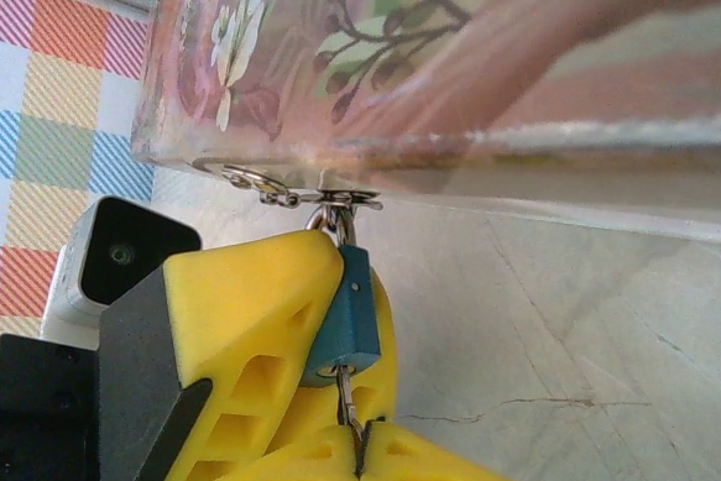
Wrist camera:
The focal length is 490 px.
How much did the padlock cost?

The photo doesn't show what the padlock cost, so I can't tell.

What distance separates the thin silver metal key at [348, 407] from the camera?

Its depth is about 3.9 in.

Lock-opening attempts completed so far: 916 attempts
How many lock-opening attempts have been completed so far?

916 attempts have been completed so far.

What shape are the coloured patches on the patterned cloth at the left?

Roughly square

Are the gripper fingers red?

No, they're yellow.

